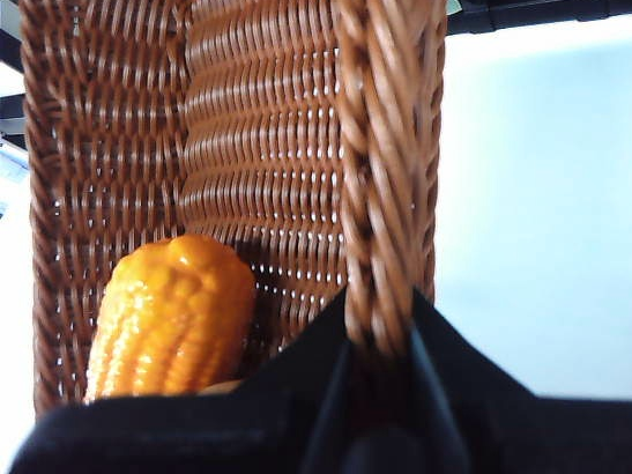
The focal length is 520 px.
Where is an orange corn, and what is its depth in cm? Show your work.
Location: (178, 301)
Edge pixels: (101, 309), (243, 340)
Span in pixels = √((243 - 101)² + (340 - 309)²) = 145 px
Actual span ≈ 5.1 cm
Distance = focal length · actual span / span in pixels = 520 · 5.1 / 145 = 18.3 cm
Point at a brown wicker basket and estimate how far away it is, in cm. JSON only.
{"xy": [235, 74], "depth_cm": 22.6}
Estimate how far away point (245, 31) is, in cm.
22.3
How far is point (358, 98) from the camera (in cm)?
10.7
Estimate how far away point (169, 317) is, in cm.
17.9
